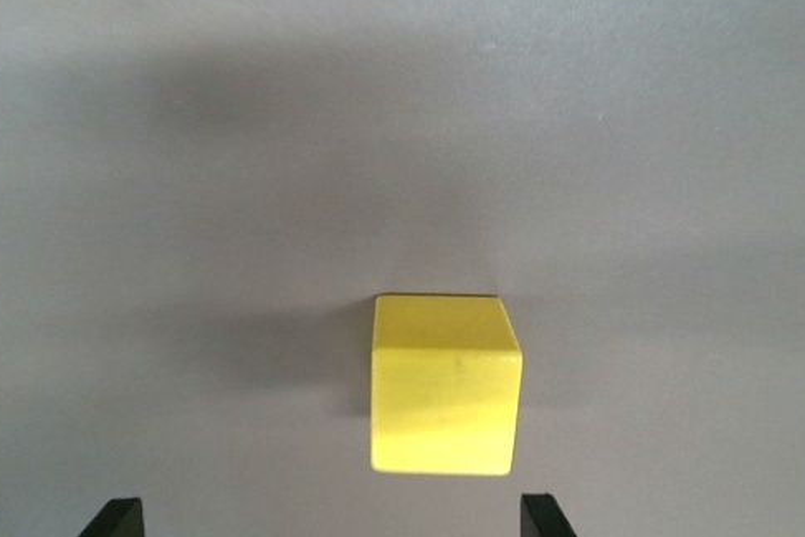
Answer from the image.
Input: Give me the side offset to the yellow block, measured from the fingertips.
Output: Looks like 3.4 cm to the right.
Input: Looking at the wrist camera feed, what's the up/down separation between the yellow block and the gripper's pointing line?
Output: Offset is 2.9 cm up.
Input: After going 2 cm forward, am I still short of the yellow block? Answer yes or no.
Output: Yes.
